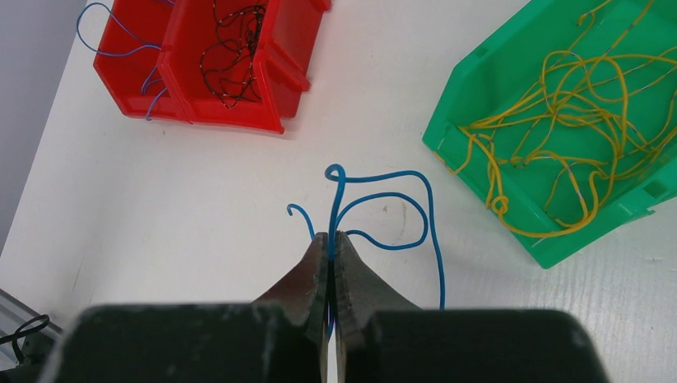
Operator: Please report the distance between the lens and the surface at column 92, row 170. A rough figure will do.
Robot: ~49 cm
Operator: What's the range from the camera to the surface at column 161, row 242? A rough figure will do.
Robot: ~40 cm
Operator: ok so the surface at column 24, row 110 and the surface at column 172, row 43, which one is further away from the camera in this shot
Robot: the surface at column 24, row 110
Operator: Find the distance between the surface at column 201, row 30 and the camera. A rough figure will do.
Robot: ~36 cm
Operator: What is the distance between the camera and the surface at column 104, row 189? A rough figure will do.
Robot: ~47 cm
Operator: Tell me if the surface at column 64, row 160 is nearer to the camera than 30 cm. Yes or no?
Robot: no
